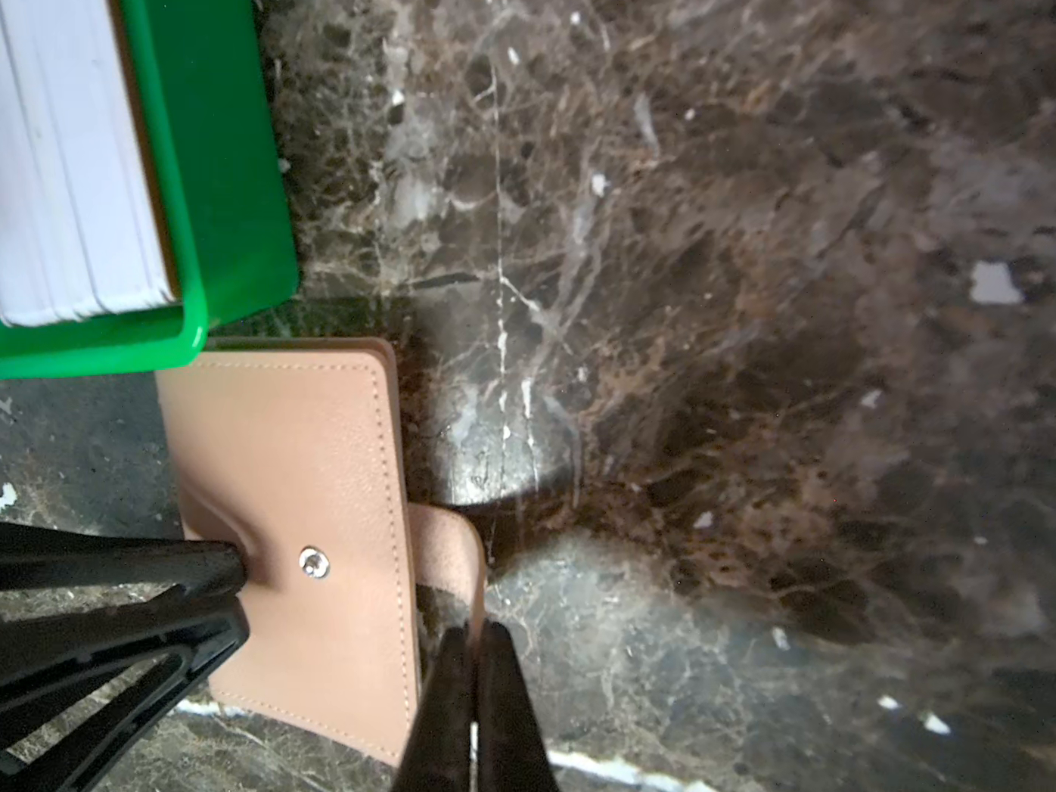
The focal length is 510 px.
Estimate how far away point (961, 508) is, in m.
0.091
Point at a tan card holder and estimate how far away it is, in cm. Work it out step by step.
Location: (281, 421)
Endpoints: (297, 341), (370, 755)
Apparent size = sqrt((370 - 297)^2 + (755 - 341)^2) = 420 px
Actual size: about 10.9 cm
Distance from the camera = focal length * actual size / apparent size = 510 * 10.9 / 420 = 13.2 cm
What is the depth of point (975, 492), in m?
0.090
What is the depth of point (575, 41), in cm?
10.1
